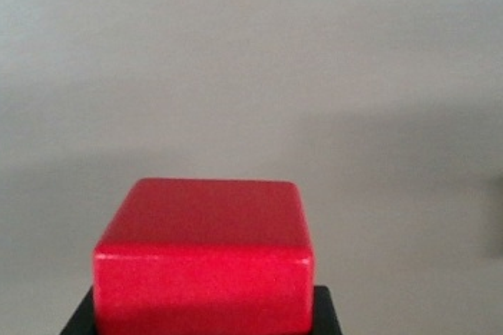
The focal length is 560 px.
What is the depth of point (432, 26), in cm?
30.6
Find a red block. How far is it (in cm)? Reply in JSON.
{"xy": [202, 262], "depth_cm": 12.3}
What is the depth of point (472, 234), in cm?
33.0
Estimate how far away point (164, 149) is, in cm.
32.7
